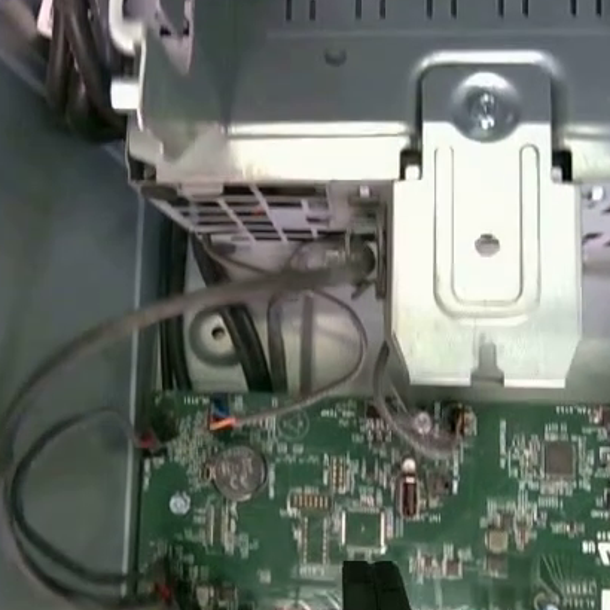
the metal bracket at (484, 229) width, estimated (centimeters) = 4.7
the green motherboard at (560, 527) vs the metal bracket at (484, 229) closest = metal bracket
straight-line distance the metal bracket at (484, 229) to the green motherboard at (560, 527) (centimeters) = 13.4
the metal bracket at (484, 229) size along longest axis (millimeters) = 82
